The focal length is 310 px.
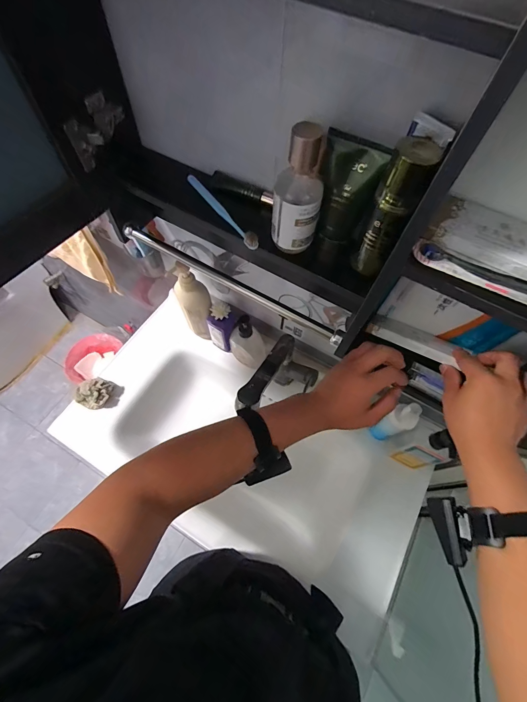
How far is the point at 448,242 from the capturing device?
1.034 ft

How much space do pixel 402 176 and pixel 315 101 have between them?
140mm

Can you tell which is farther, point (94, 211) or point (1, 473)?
point (1, 473)

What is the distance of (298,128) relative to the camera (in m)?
0.31

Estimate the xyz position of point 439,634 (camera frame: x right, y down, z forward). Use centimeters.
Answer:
(39.4, 63.8, 70.4)

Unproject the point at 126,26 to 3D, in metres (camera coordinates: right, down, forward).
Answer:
(-0.173, -0.409, 0.395)

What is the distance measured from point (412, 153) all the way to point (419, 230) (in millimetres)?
67

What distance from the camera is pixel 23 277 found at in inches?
49.11

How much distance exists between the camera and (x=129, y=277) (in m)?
1.52

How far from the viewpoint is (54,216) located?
0.42 metres

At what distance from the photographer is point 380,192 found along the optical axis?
1.043 ft

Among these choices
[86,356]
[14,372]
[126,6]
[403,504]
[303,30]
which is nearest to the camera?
[303,30]

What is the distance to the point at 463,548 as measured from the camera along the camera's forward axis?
35.6 cm

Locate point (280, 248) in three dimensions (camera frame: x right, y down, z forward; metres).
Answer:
(0.023, -0.142, 0.431)

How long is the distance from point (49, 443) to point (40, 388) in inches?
10.86

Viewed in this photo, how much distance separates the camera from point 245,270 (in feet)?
2.15

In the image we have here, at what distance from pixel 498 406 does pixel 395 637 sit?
742 millimetres

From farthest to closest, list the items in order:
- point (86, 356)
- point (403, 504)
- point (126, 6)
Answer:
point (86, 356), point (403, 504), point (126, 6)

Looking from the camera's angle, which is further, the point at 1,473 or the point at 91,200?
the point at 1,473

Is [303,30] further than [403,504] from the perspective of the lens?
No

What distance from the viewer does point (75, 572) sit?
273 mm

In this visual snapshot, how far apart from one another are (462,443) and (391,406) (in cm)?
8.8

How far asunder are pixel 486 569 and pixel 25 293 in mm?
1657
